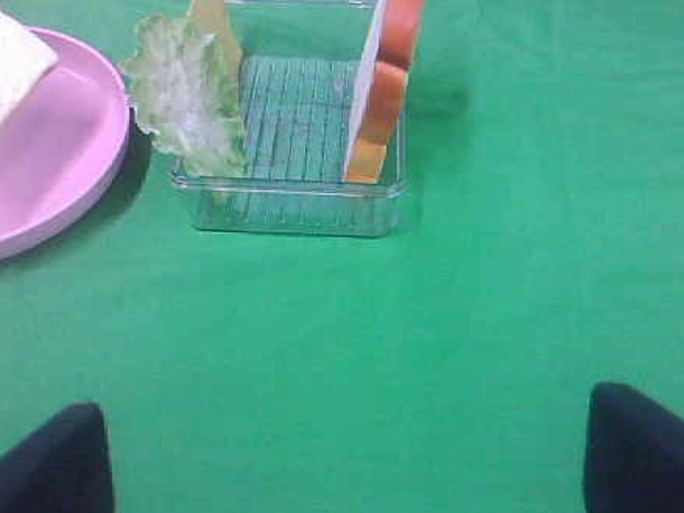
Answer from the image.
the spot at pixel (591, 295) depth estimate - 44 cm.
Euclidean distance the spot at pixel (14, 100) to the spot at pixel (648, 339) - 37 cm.
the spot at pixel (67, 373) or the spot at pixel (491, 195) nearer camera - The spot at pixel (67, 373).
